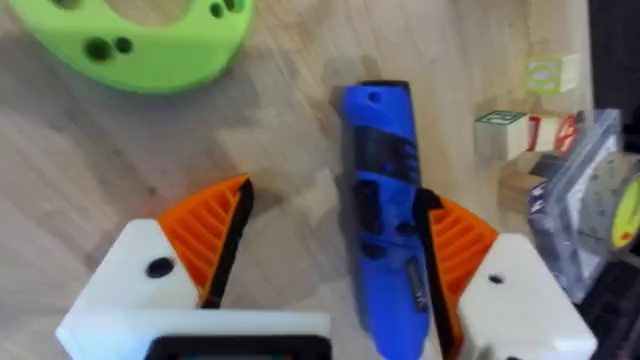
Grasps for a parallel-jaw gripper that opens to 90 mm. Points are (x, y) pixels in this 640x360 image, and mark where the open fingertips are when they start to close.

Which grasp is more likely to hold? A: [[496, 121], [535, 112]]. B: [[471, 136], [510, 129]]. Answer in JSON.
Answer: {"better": "B", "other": "finger_hits_object"}

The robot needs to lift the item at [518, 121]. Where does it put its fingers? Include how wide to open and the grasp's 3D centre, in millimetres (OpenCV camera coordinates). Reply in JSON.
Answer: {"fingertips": [[465, 145], [516, 103]], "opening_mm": 69, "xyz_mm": [137, -42, 299]}

